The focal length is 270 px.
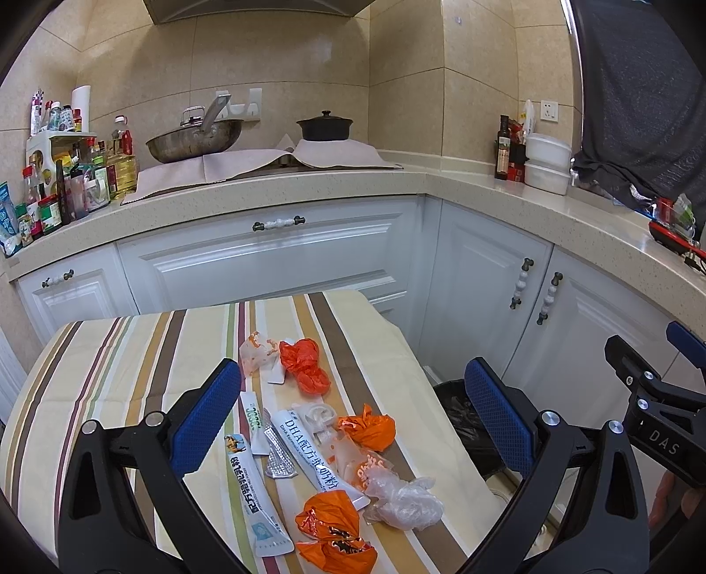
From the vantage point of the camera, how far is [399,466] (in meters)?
0.239

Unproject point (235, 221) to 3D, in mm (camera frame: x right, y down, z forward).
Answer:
(-257, -138, 538)

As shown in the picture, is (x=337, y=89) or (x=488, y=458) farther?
(x=337, y=89)

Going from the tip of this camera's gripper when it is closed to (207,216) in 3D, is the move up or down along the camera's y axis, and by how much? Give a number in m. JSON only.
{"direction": "up", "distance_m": 0.178}

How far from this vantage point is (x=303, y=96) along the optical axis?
929mm

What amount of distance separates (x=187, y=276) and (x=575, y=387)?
889 millimetres

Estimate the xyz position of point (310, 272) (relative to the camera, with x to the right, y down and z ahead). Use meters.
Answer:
(-0.112, -0.034, 0.686)

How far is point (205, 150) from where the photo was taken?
1.953 ft

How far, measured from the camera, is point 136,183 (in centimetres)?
62.2

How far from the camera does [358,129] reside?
110.6 centimetres

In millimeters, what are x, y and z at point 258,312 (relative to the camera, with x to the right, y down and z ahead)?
(-178, 49, 482)

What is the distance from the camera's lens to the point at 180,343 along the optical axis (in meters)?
0.391

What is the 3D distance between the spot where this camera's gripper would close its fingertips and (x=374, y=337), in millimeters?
304

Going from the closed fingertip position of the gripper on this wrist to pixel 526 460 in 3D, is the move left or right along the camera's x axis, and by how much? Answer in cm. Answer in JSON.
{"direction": "right", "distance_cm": 5.1}

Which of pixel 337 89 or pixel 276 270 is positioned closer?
pixel 276 270

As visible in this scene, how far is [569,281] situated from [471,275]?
276mm

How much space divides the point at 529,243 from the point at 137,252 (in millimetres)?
838

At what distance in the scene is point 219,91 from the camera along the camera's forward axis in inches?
27.68

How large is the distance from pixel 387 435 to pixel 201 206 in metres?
0.519

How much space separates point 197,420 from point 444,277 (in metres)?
0.753

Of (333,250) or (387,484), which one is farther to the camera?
(333,250)

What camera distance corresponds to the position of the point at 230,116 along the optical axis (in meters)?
0.801

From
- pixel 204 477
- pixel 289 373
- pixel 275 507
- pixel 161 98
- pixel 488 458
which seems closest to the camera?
pixel 275 507

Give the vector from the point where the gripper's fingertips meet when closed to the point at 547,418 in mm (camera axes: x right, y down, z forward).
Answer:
(61, 7, -68)

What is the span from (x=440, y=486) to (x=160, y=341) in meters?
0.481

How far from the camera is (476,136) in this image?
0.796 meters

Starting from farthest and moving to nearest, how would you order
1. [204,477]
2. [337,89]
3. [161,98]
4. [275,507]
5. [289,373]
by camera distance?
[337,89], [161,98], [289,373], [204,477], [275,507]
